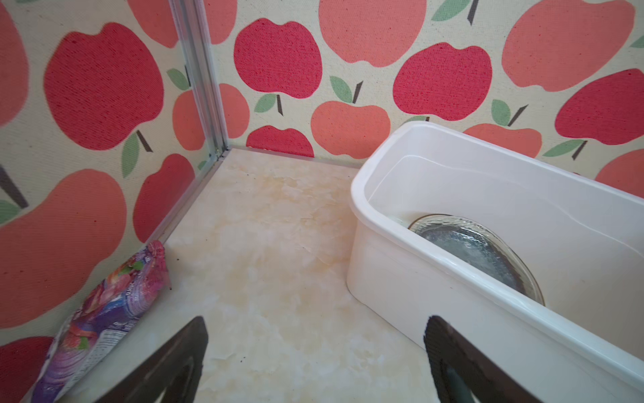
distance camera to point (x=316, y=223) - 421 millimeters
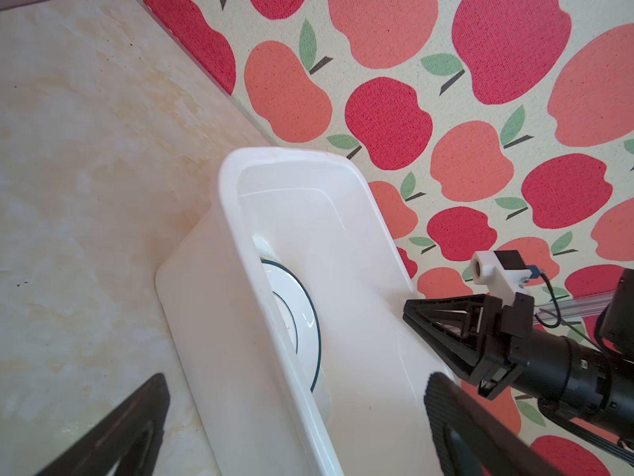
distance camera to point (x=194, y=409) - 265 millimeters
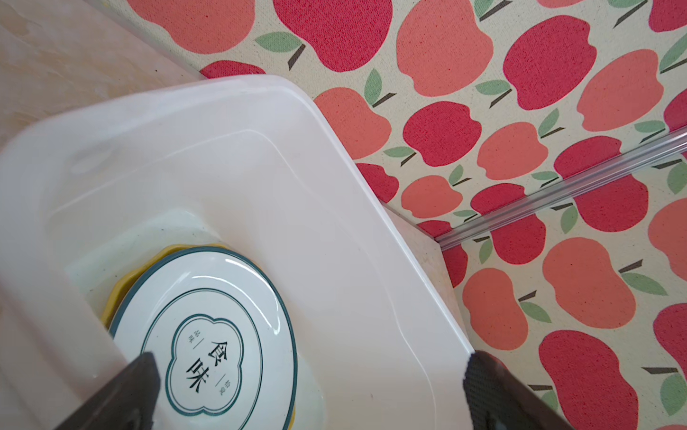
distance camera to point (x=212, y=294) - 285 millimeters
